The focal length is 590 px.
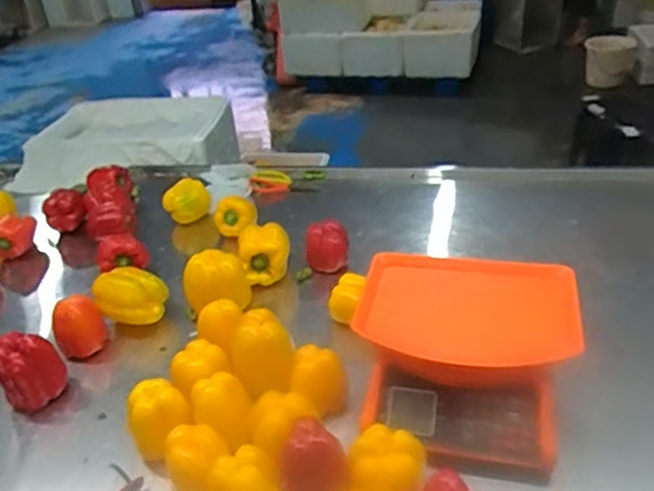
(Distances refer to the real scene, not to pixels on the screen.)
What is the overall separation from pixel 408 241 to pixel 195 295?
1.424ft

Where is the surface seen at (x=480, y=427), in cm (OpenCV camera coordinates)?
(18.5, 21.9, 71.5)

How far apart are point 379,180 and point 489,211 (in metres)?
0.268

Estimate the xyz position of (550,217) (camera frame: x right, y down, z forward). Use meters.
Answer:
(0.424, -0.053, 1.126)

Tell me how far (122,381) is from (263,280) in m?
0.280

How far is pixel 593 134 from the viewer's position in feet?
6.725

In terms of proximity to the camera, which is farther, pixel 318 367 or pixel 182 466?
pixel 318 367

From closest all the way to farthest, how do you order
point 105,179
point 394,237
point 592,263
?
point 592,263 < point 394,237 < point 105,179

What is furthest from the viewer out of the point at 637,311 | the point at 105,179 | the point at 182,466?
the point at 105,179

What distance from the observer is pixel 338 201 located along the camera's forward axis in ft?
4.174

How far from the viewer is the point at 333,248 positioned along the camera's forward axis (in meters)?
1.034

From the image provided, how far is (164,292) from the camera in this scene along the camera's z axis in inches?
38.55

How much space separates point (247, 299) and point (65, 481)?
377 mm

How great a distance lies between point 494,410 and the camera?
71.5 cm

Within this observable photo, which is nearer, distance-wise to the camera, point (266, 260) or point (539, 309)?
point (539, 309)

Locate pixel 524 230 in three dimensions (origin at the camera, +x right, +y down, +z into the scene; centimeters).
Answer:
(36.4, -2.7, 109.6)

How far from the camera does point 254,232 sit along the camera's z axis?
41.02 inches

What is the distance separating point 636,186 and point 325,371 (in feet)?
2.592

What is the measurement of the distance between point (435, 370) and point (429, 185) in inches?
22.81

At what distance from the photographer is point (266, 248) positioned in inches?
40.36

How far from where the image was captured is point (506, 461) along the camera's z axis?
0.698m

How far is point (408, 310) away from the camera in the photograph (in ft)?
2.589
